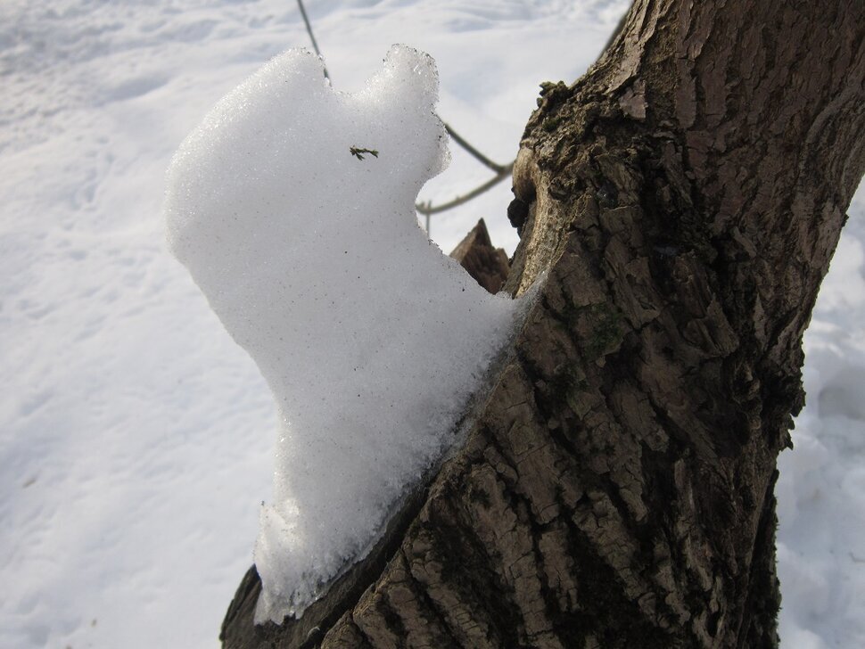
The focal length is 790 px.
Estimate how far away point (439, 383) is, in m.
0.372
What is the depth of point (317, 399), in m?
0.374
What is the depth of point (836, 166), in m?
0.356
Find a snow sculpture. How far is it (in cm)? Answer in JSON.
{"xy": [335, 299], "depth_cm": 37.0}
